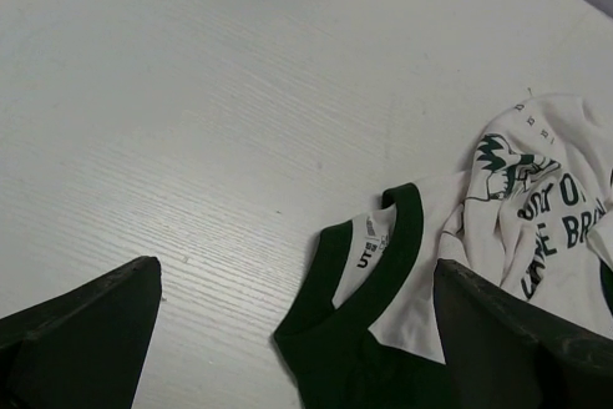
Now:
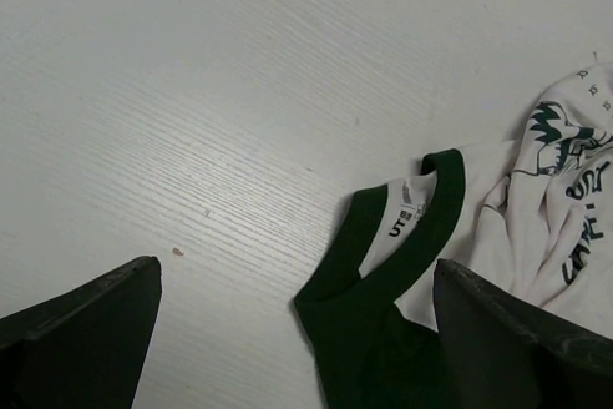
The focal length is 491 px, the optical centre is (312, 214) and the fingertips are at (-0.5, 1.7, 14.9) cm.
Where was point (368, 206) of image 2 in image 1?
[335, 241]
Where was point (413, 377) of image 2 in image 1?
[391, 398]
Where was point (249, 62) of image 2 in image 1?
[216, 120]
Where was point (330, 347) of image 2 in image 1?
[312, 376]
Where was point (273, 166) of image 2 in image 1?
[245, 212]
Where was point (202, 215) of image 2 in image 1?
[181, 261]
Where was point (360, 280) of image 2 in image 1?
[335, 311]
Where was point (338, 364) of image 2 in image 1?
[320, 393]
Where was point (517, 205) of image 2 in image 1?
[473, 229]
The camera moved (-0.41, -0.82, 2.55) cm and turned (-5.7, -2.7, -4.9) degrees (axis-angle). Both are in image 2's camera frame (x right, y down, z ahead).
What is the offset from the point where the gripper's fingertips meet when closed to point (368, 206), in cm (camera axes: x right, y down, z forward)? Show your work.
In image 1: (335, 241)
Lens distortion: small
Corrected for the turn = (335, 241) rotated by (5.7, 2.7, 4.9) degrees = (358, 195)
Parallax in y = 195 - 206 = -11 px
Pixels from centre = 195 - 214 = -19 px
Depth = (focal length * move down - pixels from centre * move ahead) / parallax = (491 * (-0.82) - (-19) * 2.55) / (-11) = (-402.62 - (-48.45)) / (-11) = -354.17 / (-11) = 32.2 cm
Right of the camera = (x - centre x) * depth / focal length = (368 - 312) * 32.2 / 491 = 3.7 cm
Down from the camera = (y - centre y) * depth / focal length = (206 - 214) * 32.2 / 491 = -0.5 cm
From the fingertips = (right, down, depth) - fingertips = (3.7, -0.5, 32.2) - (-0.5, 1.7, 14.9) = (4.2, -2.2, 17.3) cm
If I closed now, would that point be between the fingertips? no
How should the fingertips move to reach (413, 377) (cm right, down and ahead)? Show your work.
In image 1: (391, 398)
Lens distortion: small
Corrected for the turn = (391, 398) rotated by (5.7, 2.7, 4.9) degrees = (398, 352)
Parallax in y = 352 - 377 = -25 px
Pixels from centre = 352 - 214 = 138 px
Depth = (focal length * move down - pixels from centre * move ahead) / parallax = (491 * (-0.82) - 138 * 2.55) / (-25) = (-402.62 - 351.9) / (-25) = -754.52 / (-25) = 30.2 cm
Right of the camera = (x - centre x) * depth / focal length = (413 - 312) * 30.2 / 491 = 6.2 cm
Down from the camera = (y - centre y) * depth / focal length = (377 - 214) * 30.2 / 491 = 10.0 cm
From the fingertips = (right, down, depth) - fingertips = (6.2, 10.0, 30.2) - (-0.5, 1.7, 14.9) = (6.7, 8.3, 15.3) cm
If I closed now, would that point be between the fingertips? no
